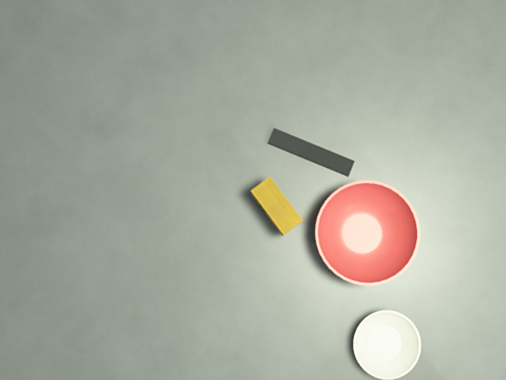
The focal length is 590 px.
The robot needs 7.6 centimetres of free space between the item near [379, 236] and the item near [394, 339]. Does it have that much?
no

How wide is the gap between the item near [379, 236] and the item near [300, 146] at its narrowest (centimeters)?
around 2.8 centimetres

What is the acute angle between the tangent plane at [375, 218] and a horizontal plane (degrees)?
around 4 degrees

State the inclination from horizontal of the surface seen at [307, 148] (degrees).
around 0 degrees

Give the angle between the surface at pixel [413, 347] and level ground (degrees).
around 45 degrees

